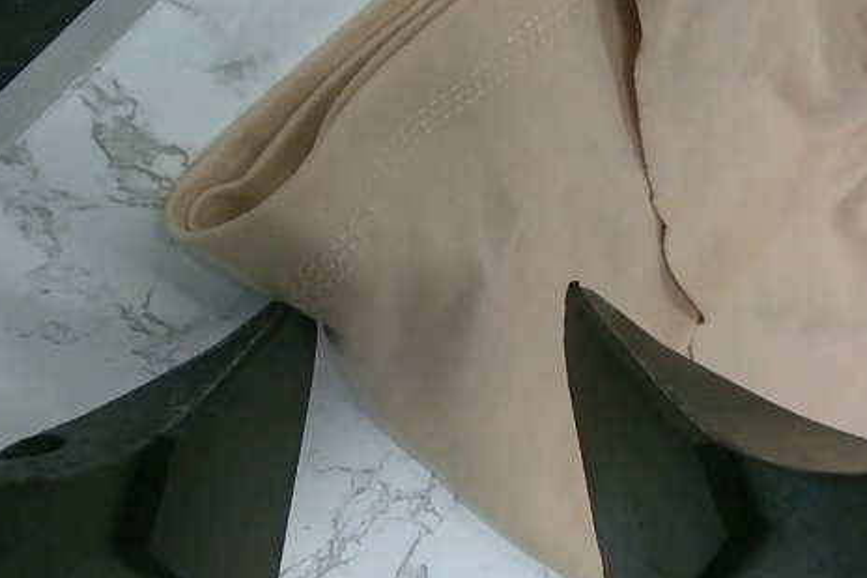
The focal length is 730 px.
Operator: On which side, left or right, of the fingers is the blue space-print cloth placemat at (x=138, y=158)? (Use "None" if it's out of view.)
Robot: None
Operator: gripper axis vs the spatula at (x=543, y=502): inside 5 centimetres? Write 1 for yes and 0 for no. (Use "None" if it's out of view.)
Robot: None
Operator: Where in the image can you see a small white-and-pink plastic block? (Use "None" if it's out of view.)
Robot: None
